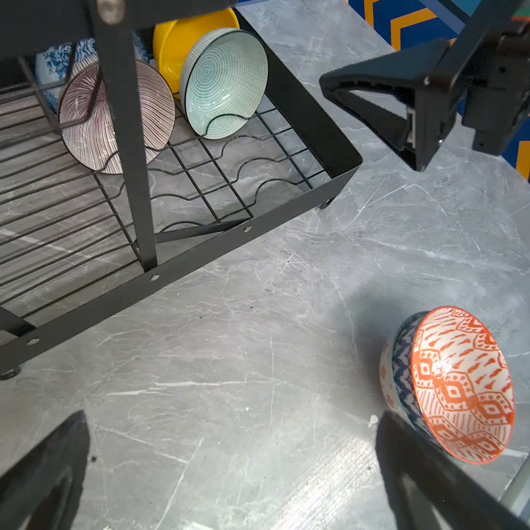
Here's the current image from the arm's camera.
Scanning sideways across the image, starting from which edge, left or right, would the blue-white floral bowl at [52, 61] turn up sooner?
Left.

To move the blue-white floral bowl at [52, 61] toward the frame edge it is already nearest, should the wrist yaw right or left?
Right.

